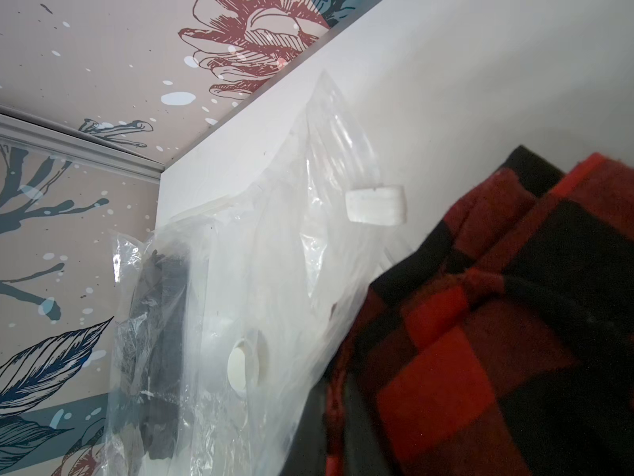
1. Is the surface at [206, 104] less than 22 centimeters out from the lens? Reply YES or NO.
NO
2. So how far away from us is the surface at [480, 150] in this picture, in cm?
Its depth is about 16.3 centimeters.
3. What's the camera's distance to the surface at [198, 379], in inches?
It's roughly 14.1 inches from the lens.
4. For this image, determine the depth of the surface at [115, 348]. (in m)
I'd say 0.524 meters.
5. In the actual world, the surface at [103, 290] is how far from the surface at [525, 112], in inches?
I get 28.6 inches.
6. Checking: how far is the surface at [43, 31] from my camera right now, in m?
It's about 0.351 meters away.
